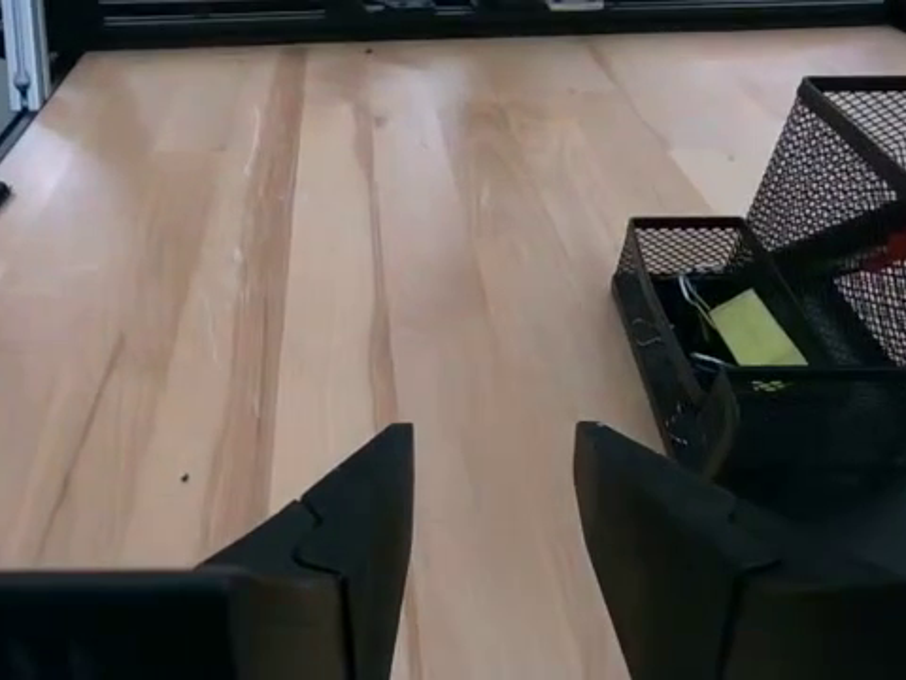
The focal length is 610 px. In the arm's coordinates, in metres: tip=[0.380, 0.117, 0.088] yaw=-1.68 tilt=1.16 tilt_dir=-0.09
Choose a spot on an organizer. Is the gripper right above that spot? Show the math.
Organizer: pixel (827, 322)
Where the gripper would land: (479, 649)
Gap right in the image ≈ 0.133 m
Gap up in the image ≈ 0.102 m
Image right, in the arm's axes = (cos(yaw), sin(yaw)) = (cos(-1.68), sin(-1.68)) = (-0.109, -0.994)
Image up, in the arm's axes = (-sin(yaw), cos(yaw)) = (0.994, -0.109)
Move = gap right × image right + gap up × image up = 0.133 × (-0.109, -0.994) + 0.102 × (0.994, -0.109) = (0.087, -0.143) m
New position = tip + move = (0.380, 0.117) + (0.087, -0.143) = (0.467, -0.026) m
Length of the move = √(0.087² + (-0.143)²) = 0.167 m
Lined up (within 0.02 m)? 0.167 ≥ 0.02, so no
